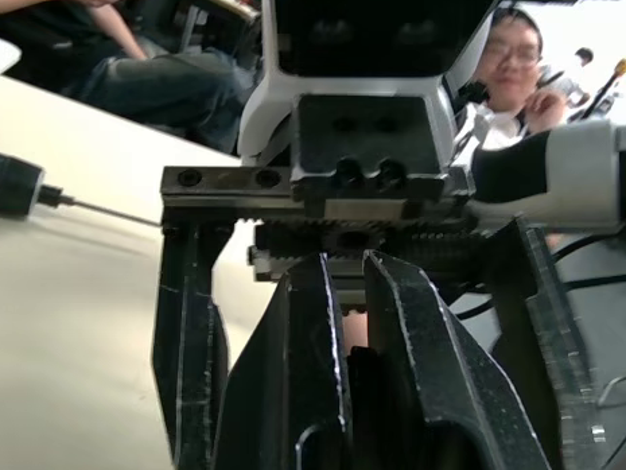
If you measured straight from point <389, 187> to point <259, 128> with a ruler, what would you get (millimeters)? 41
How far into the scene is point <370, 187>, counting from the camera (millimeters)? 115
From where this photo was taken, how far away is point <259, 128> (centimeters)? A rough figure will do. 14
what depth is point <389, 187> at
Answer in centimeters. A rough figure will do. 11
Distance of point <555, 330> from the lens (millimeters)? 102
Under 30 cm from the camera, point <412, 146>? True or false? True
